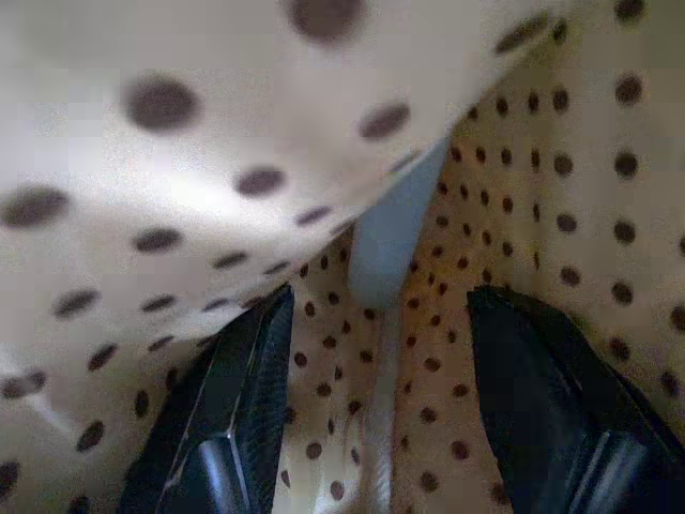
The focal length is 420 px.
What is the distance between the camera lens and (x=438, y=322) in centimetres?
12.8

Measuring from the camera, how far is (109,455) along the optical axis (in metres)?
0.061

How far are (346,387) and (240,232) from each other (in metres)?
0.084

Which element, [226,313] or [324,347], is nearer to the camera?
[226,313]

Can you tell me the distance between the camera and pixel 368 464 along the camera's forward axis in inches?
4.72

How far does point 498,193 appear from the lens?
10.3 centimetres

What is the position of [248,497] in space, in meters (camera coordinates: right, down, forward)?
(-0.014, 0.037, 0.064)

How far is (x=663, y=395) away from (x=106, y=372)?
0.083 metres

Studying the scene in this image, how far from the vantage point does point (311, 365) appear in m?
0.129

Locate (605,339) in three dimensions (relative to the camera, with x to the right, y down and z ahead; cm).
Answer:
(4.7, 1.4, 7.3)

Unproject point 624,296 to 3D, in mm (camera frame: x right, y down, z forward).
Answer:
(48, 6, 69)

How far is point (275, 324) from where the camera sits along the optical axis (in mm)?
77

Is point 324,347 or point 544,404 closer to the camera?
point 544,404

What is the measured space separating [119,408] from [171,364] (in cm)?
1.0

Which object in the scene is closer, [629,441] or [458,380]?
[629,441]

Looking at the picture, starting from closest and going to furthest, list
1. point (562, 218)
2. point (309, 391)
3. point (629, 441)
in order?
point (629, 441) < point (562, 218) < point (309, 391)

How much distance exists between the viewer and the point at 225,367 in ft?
0.225

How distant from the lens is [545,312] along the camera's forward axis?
85mm

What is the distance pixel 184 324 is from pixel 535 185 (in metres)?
0.074

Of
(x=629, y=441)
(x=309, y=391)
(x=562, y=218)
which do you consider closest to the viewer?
(x=629, y=441)

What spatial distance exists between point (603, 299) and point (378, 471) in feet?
0.257

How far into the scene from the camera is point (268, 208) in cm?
6.2
